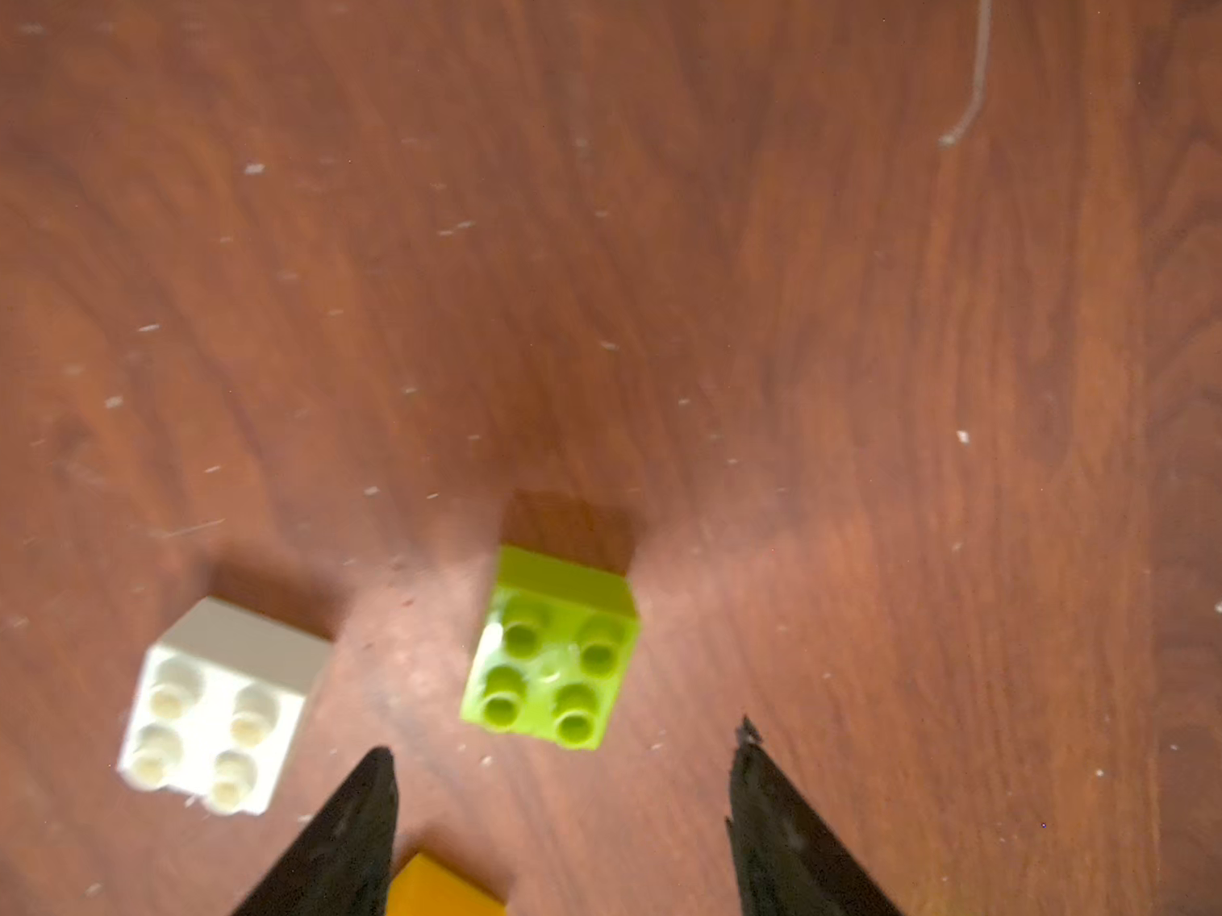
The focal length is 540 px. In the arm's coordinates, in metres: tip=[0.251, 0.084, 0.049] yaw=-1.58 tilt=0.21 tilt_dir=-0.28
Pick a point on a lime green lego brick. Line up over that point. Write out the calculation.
Lime green lego brick: at (559, 635)
Going straight down, the gripper lands at: (578, 716)
Gap right in the picture ≈ -0.004 m
Gap up in the picture ≈ 0.016 m
Picture right, in the arm's axes = (cos(yaw), sin(yaw)) = (cos(-1.58), sin(-1.58)) = (-0.009, -1.000)
Picture up, in the arm's axes = (-sin(yaw), cos(yaw)) = (1.000, -0.009)
Move = gap right × picture right + gap up × picture up = -0.004 × (-0.009, -1.000) + 0.016 × (1.000, -0.009) = (0.016, 0.004) m
Target = tip + move = (0.251, 0.084) + (0.016, 0.004) = (0.267, 0.088) m
Length of the move = √(0.016² + 0.004²) = 0.016 m
Lined up already (within 0.02 m)? 0.016 < 0.02, so yes
